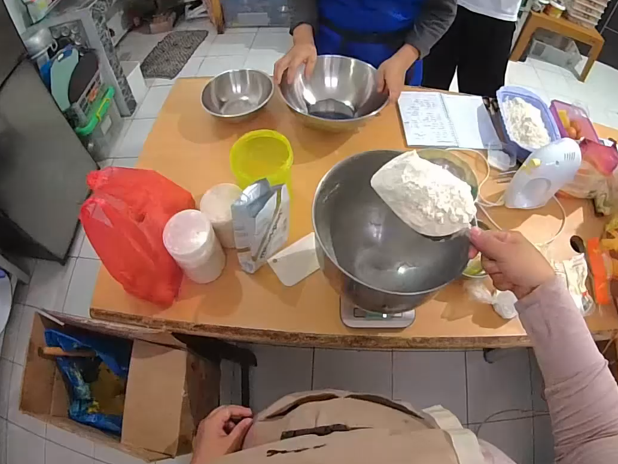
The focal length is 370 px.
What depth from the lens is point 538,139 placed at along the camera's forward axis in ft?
2.66

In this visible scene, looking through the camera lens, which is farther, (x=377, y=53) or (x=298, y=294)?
(x=377, y=53)

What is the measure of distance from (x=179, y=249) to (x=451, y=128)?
2.362ft

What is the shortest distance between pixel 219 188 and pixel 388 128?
1.507ft

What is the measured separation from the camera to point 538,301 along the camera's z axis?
35.6 cm

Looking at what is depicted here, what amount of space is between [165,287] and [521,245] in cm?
60.4

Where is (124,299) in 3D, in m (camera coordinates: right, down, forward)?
(-0.392, 0.134, 0.697)

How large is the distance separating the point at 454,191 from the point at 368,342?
1.133 ft

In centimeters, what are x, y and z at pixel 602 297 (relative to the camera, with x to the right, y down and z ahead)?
(65.8, 14.5, 62.8)

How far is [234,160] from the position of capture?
674mm

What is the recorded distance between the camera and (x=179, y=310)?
0.68m

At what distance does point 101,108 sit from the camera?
1653 millimetres

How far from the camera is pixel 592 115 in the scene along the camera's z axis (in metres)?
2.12

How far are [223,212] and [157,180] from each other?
137 millimetres

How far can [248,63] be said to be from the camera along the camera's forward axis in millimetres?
2205

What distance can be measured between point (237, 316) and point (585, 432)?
59.1cm

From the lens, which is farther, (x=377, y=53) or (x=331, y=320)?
(x=377, y=53)

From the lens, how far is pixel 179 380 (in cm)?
62.8

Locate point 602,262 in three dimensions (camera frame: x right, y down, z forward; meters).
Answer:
(0.666, 0.064, 0.644)

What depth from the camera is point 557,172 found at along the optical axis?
638mm
